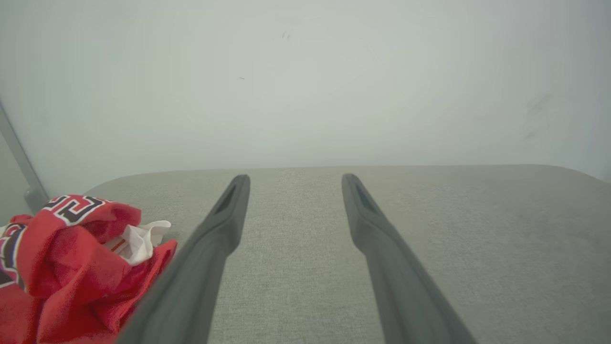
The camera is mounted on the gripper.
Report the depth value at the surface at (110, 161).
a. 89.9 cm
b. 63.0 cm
b
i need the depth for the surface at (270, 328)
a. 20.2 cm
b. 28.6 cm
a
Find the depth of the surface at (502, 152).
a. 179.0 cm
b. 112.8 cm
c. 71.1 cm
c
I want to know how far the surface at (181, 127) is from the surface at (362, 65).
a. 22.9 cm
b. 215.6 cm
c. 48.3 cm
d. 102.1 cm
c
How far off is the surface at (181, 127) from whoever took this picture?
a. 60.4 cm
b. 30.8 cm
a
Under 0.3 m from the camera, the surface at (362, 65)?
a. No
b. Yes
a
